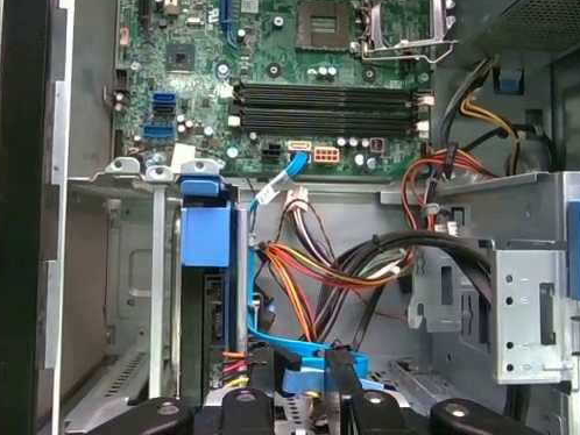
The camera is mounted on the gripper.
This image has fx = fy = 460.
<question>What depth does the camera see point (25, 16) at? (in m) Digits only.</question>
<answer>0.182</answer>
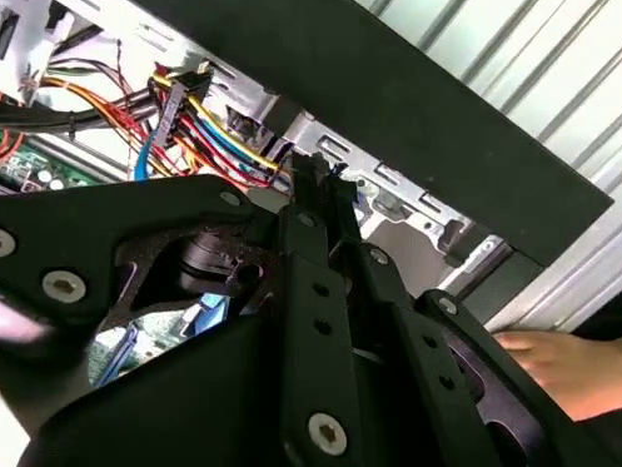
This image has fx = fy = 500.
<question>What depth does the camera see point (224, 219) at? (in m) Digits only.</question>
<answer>0.106</answer>
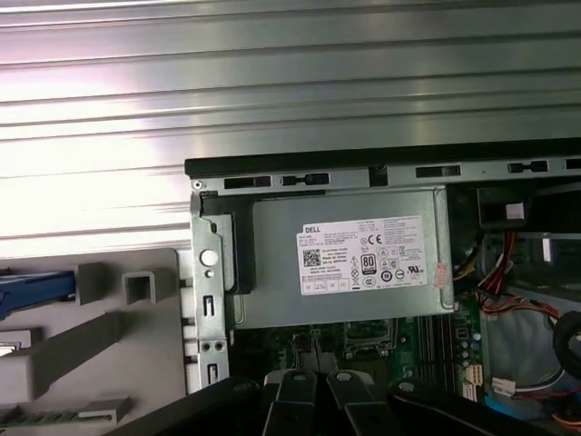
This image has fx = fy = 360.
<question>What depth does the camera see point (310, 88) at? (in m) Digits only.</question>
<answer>0.381</answer>
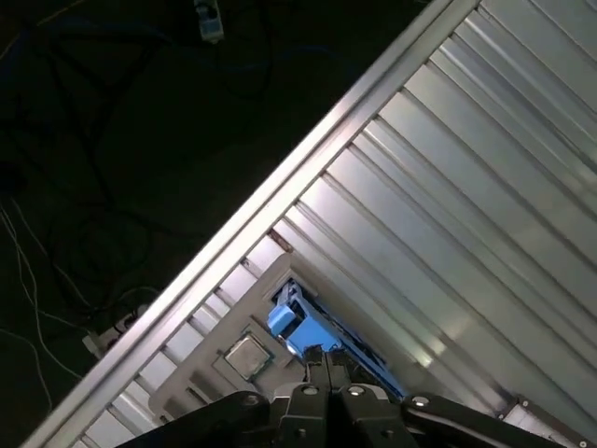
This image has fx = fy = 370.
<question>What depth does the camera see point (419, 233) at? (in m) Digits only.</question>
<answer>0.377</answer>
